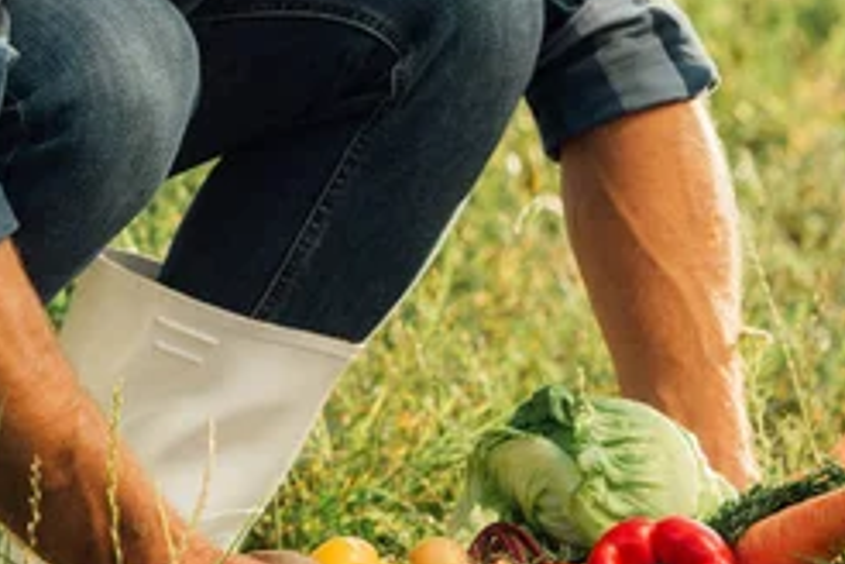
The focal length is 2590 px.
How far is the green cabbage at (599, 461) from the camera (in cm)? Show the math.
Endpoints: (480, 435), (723, 508)
Real size ≈ 24.9 cm
Size in pixels = sqrt((723 - 480)^2 + (508 - 435)^2) = 254 px
Distance from the camera = focal length * real size / size in pixels = 2590 * 24.9 / 254 = 253.9 cm
